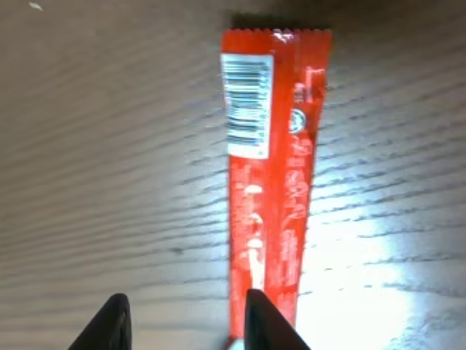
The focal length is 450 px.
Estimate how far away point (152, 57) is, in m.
0.159
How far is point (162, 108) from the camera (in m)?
0.165
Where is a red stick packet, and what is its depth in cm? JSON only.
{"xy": [274, 60], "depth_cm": 13.9}
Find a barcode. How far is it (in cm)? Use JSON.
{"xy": [246, 69], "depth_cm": 14.1}
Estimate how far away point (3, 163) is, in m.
0.199
